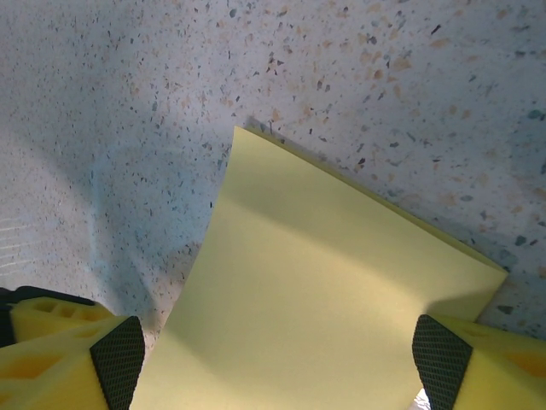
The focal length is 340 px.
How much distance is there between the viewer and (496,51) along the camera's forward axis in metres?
0.08

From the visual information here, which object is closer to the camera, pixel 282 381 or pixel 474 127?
pixel 474 127

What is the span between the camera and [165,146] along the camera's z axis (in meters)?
0.16

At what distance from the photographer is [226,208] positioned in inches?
5.42

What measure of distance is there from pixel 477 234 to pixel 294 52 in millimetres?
78

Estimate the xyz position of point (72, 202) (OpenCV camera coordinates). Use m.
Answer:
(-0.149, -0.005, 0.245)

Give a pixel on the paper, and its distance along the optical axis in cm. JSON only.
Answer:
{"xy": [324, 290], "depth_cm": 11.2}

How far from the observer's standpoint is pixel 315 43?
105 millimetres

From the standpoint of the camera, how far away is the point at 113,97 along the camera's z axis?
0.19m

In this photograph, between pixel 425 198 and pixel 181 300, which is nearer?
pixel 425 198

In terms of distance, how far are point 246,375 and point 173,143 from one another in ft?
0.35

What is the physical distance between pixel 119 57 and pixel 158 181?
0.241 feet

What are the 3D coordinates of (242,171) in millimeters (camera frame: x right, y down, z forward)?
(-12, -14, 130)

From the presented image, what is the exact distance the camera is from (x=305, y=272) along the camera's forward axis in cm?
11.6

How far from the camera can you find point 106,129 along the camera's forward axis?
199 millimetres

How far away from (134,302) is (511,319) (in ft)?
0.62

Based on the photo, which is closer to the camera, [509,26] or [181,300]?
[509,26]

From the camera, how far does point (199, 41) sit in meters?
0.14
